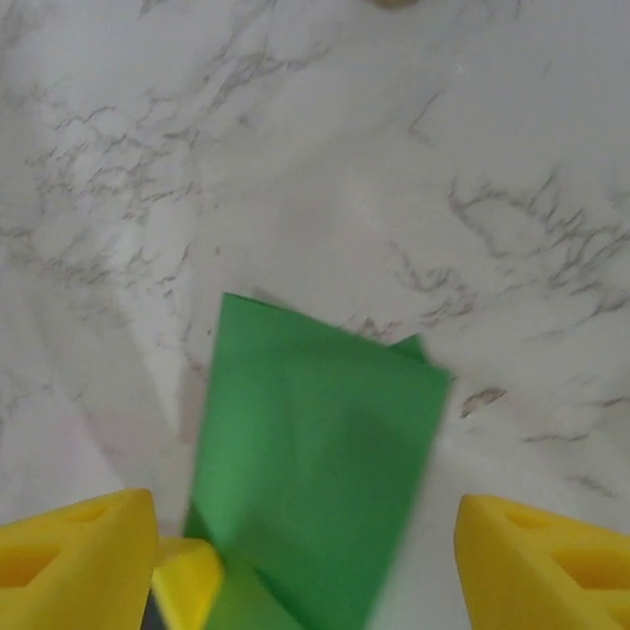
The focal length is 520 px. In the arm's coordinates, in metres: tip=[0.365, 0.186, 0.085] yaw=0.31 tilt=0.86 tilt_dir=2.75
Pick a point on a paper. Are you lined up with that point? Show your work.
Paper: at (311, 460)
Spot straight below the gripper: (476, 461)
Offset right in the image ≈ -0.061 m
Offset up in the image ≈ -0.007 m
Image right, in the arm's axes = (cos(yaw), sin(yaw)) = (cos(0.31), sin(0.31)) = (0.952, 0.305)
Image up, in the arm's axes = (-sin(yaw), cos(yaw)) = (-0.305, 0.952)
Move = offset right · image right + offset up · image up = -0.061 · (0.952, 0.305) + (-0.007) · (-0.305, 0.952) = (-0.056, -0.025) m
Target = tip + move = (0.365, 0.186) + (-0.056, -0.025) = (0.309, 0.161) m
Distance to move = √((-0.056)² + (-0.025)²) = 0.061 m
Lined up (within 0.02 m)? 0.061 ≥ 0.02, so no
